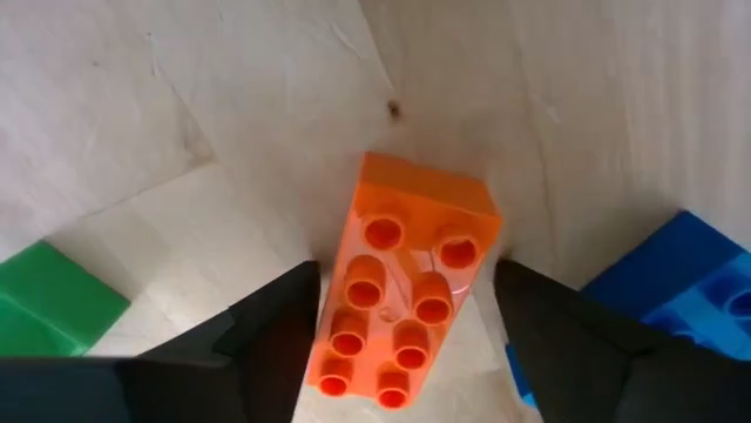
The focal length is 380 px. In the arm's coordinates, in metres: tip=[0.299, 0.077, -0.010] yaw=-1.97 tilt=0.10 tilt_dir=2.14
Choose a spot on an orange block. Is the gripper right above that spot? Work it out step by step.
Orange block: at (405, 288)
Going straight down, the gripper lands at: (413, 281)
Gap right in the image ≈ -0.003 m
Gap up in the image ≈ 0.010 m
Image right, in the arm's axes = (cos(yaw), sin(yaw)) = (cos(-1.97), sin(-1.97)) = (-0.389, -0.921)
Image up, in the arm's axes = (-sin(yaw), cos(yaw)) = (0.921, -0.389)
Move = gap right × image right + gap up × image up = -0.003 × (-0.389, -0.921) + 0.010 × (0.921, -0.389) = (0.010, -0.001) m
New position = tip + move = (0.299, 0.077) + (0.010, -0.001) = (0.309, 0.076) m
Length of the move = √(0.010² + (-0.001)²) = 0.010 m
Lined up (within 0.02 m)? 0.010 < 0.02, so yes
